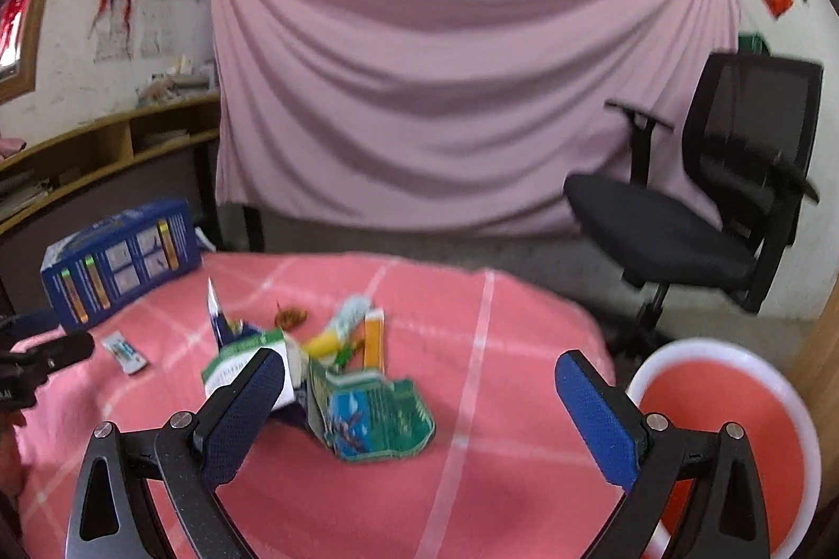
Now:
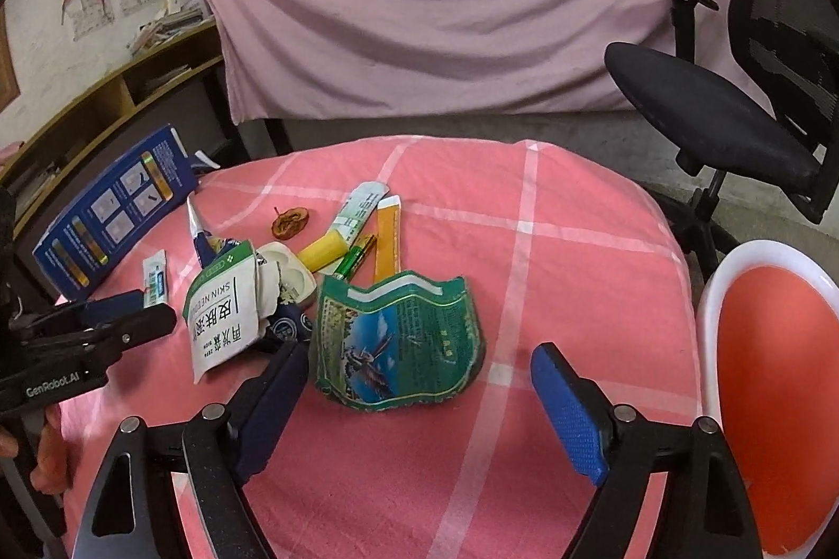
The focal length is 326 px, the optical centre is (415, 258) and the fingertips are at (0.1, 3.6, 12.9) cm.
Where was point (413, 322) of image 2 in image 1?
[381, 404]
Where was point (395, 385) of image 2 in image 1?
[369, 445]
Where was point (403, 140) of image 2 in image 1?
[385, 262]
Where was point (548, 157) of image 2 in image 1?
[502, 286]
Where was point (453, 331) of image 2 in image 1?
[407, 414]
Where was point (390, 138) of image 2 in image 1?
[374, 258]
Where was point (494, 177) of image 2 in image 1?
[458, 301]
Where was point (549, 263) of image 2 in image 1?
[497, 367]
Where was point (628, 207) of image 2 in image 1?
[564, 325]
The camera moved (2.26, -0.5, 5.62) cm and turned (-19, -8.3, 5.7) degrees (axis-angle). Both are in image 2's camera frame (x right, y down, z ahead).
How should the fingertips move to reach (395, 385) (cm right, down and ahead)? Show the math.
In image 1: (369, 445)
Lens distortion: too large to triangulate
Depth ≈ 11.7 cm
Right of the camera ≈ -0.8 cm
Down from the camera ≈ 4.9 cm
Offset = (right, down, depth) - fingertips = (-0.8, 4.9, 11.7) - (0.1, 3.6, 12.9) = (-0.9, 1.3, -1.2) cm
Between the fingers? yes
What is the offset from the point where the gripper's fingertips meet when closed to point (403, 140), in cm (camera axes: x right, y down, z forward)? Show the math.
In image 1: (385, 262)
Lens distortion: small
With the camera's turn undone = (385, 262) rotated by (19, 8.3, -5.7) degrees = (427, 151)
Disparity in x = 427 - 403 = 24 px
Pixels from centre = 427 - 415 = 12 px
Depth = (focal length · move right - pixels from centre · move ahead) / disparity = (326 · 2.26 - 12 · 5.62) / 24 = (736.76 - 67.44) / 24 = 669.32 / 24 = 27.9 cm
Right of the camera ≈ -1.1 cm
Down from the camera ≈ -10.5 cm
Offset = (right, down, depth) - fingertips = (-1.1, -10.5, 27.9) - (0.1, 3.6, 12.9) = (-1.2, -14.1, 15.0) cm
Between the fingers? no
